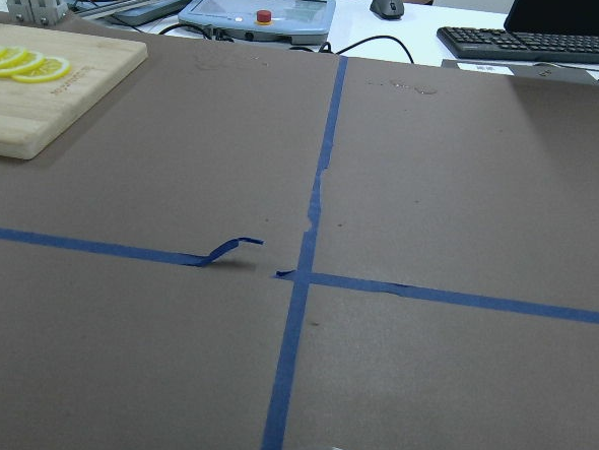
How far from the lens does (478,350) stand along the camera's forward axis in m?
0.27

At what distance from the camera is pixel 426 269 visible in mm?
322

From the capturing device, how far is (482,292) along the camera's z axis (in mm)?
309

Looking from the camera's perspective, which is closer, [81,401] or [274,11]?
[81,401]

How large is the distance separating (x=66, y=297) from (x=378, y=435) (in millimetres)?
196

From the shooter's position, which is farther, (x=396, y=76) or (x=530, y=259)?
(x=396, y=76)

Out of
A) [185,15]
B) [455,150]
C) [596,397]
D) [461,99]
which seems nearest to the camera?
[596,397]

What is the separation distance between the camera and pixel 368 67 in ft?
1.93

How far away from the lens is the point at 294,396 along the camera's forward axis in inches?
9.56

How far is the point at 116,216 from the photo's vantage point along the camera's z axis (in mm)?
341

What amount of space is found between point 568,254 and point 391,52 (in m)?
0.68

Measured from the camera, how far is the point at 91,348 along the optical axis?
25.6 centimetres

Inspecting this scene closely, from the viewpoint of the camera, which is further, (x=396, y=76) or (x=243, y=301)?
(x=396, y=76)

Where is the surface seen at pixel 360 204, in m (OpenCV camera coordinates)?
(0.049, -0.016, 0.373)

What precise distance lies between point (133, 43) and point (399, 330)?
462 mm

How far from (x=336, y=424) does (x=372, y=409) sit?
2.1cm

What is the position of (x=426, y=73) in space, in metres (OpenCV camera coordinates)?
(0.159, -0.189, 0.588)

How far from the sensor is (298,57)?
597 mm

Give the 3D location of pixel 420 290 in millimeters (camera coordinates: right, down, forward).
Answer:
(79, 43, 307)

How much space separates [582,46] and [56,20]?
3.215 feet

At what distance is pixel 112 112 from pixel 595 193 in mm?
450

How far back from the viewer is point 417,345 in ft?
0.90

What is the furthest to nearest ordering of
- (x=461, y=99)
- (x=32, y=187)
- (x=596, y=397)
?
(x=461, y=99), (x=32, y=187), (x=596, y=397)
